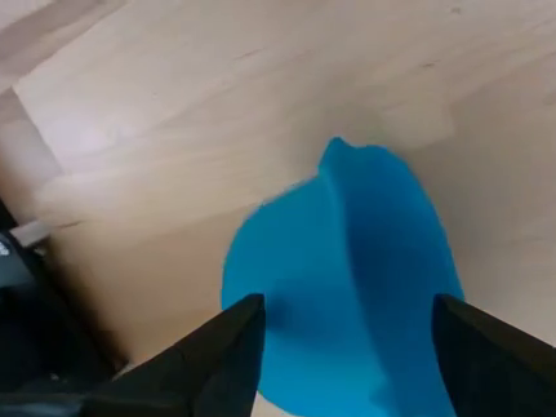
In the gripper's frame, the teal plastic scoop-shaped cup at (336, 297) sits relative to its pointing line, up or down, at 0.003 m up.
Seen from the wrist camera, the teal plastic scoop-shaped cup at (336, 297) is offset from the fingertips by 0.003 m to the left.
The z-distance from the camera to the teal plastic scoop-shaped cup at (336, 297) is 0.109 m.
